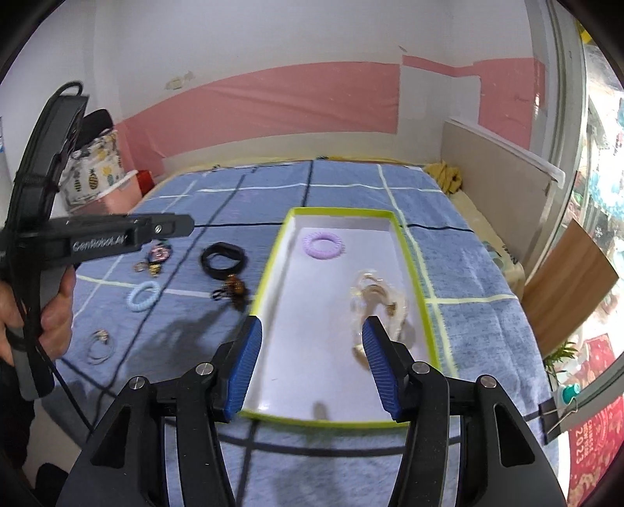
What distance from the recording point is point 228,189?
50.8 centimetres

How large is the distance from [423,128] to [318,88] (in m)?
0.672

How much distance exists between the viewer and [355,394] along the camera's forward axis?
16.9cm

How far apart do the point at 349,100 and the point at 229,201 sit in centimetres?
115.9

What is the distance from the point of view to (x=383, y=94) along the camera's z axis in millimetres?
1109

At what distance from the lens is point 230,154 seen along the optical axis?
146.5 centimetres

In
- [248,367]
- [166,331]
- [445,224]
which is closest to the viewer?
[248,367]

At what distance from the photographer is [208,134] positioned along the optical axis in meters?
1.380

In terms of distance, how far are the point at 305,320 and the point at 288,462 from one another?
0.135m

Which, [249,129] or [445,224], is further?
[249,129]

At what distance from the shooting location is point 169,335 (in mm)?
215

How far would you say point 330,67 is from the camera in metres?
1.046

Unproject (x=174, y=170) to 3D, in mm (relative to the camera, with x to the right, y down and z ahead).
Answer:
(-1066, -715, 1569)

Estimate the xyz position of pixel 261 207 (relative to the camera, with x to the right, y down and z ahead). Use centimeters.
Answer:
(-9.0, -9.9, 42.4)

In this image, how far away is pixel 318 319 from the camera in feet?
0.751

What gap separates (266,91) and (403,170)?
3.749ft

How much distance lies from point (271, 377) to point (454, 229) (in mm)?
346

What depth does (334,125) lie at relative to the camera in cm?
128.2

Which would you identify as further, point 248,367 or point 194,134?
point 194,134

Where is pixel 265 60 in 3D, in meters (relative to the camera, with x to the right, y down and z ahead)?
(-0.272, -1.204, 1.042)

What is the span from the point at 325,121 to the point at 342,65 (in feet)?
1.261

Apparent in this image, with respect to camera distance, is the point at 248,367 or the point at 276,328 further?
the point at 276,328

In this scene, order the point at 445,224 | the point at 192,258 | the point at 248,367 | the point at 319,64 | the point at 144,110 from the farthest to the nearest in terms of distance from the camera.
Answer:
the point at 144,110
the point at 319,64
the point at 445,224
the point at 192,258
the point at 248,367
